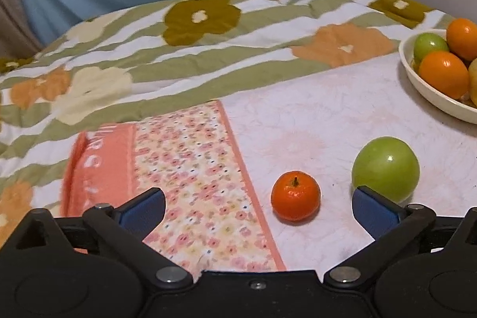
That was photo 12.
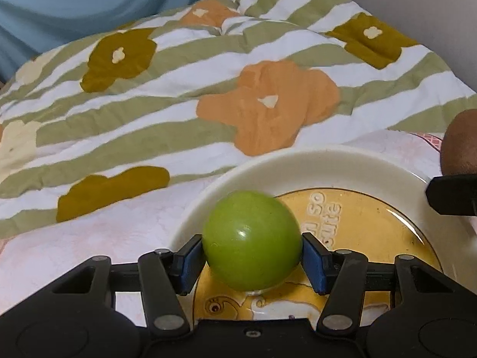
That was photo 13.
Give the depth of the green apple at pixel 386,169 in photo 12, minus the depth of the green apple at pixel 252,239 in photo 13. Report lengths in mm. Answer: 71 mm.
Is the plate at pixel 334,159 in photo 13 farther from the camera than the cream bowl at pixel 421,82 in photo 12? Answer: No.
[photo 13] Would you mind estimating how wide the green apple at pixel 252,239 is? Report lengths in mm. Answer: Approximately 49 mm.
